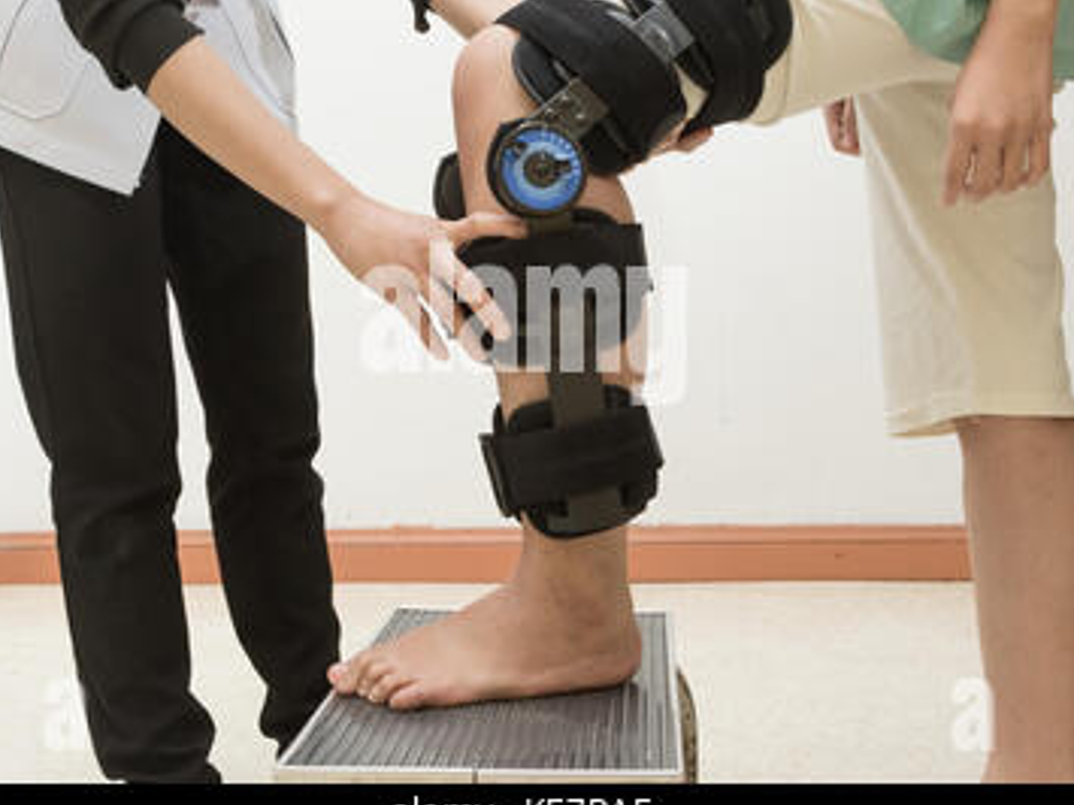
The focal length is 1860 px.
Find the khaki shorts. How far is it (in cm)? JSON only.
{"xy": [921, 246], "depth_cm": 152.4}
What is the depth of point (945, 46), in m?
1.371
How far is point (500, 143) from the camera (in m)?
1.334
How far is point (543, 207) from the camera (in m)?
1.330
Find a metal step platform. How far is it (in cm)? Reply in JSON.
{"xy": [509, 730], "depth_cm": 137.6}
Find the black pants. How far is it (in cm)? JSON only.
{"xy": [137, 428], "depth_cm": 166.9}
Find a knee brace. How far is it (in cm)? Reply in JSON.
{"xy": [570, 243], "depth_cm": 133.9}
